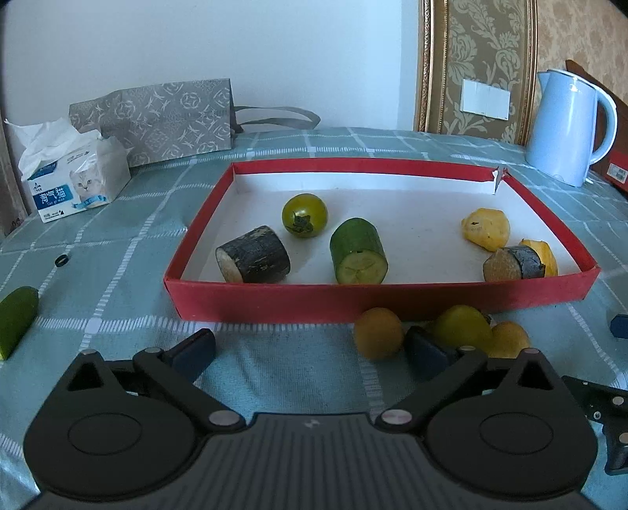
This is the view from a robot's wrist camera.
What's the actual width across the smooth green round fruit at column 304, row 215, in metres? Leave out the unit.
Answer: 0.034
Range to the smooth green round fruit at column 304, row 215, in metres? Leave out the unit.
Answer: 0.212
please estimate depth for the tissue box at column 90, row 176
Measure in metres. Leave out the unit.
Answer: 0.276
